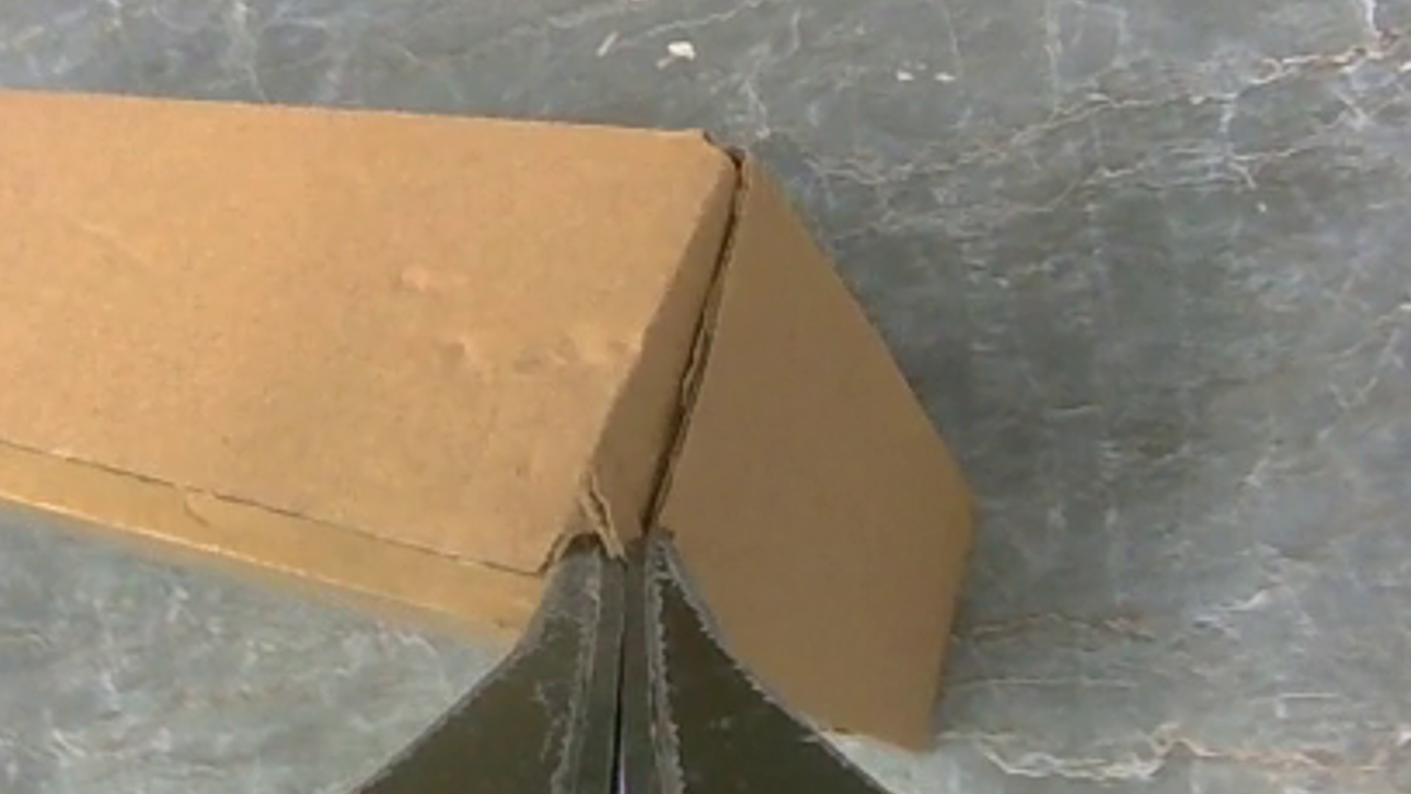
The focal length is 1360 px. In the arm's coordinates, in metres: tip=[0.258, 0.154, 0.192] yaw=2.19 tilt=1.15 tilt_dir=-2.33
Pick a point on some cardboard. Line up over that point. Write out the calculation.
Cardboard: at (379, 358)
Where the gripper would land: (821, 615)
Error right in the picture: about -0.031 m
Error up in the picture: about 0.027 m
Picture right, in the arm's axes = (cos(yaw), sin(yaw)) = (cos(2.19), sin(2.19)) = (-0.580, 0.814)
Picture up, in the arm's axes = (-sin(yaw), cos(yaw)) = (-0.814, -0.580)
Move = error right * picture right + error up * picture up = -0.031 * (-0.580, 0.814) + 0.027 * (-0.814, -0.580) = (-0.004, -0.041) m
Goal = tip + move = (0.258, 0.154) + (-0.004, -0.041) = (0.254, 0.113) m
Distance to move = sqrt((-0.004)^2 + (-0.041)^2) = 0.041 m
Lined up to begin with (within 0.02 m)? 0.041 >= 0.02, so no
